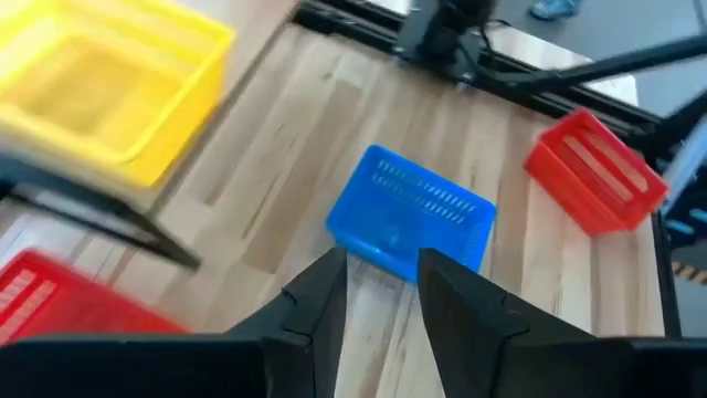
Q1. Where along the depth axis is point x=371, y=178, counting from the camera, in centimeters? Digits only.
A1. 42.6

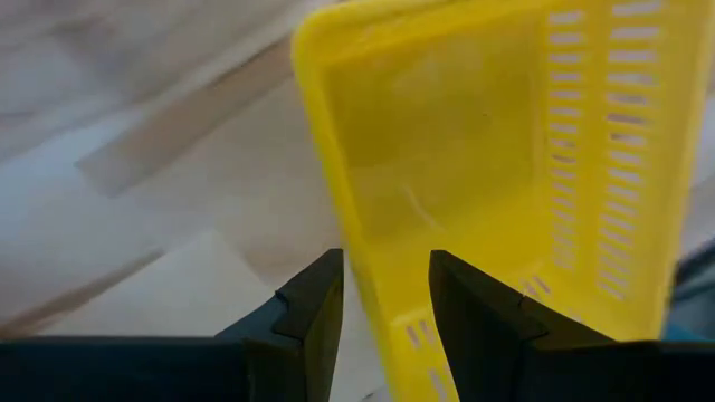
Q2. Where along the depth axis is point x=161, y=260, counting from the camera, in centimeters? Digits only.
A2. 15.5

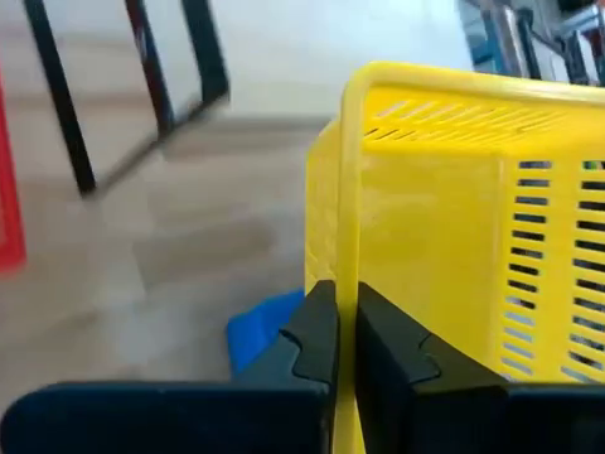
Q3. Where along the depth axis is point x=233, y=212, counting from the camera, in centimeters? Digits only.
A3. 36.6

